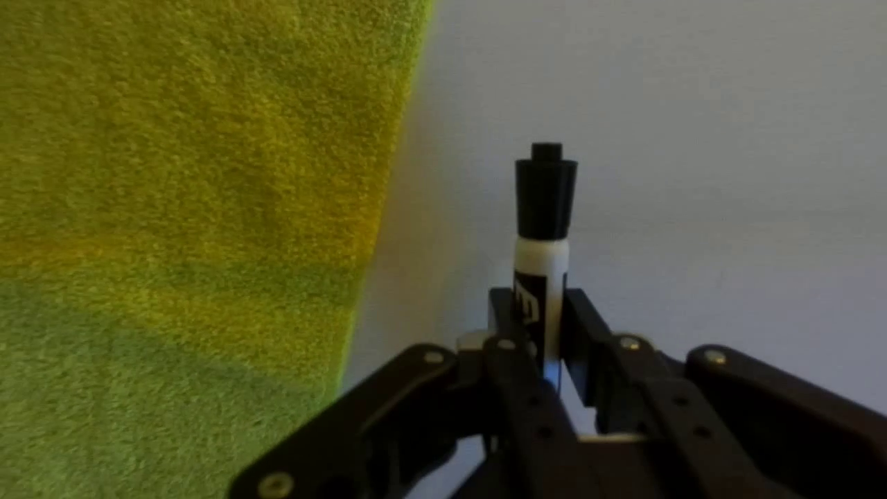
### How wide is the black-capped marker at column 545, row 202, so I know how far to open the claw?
0.016 meters

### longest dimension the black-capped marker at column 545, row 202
0.061 meters

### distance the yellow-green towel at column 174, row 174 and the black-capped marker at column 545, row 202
0.125 meters

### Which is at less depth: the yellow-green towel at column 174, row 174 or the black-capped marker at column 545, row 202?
the black-capped marker

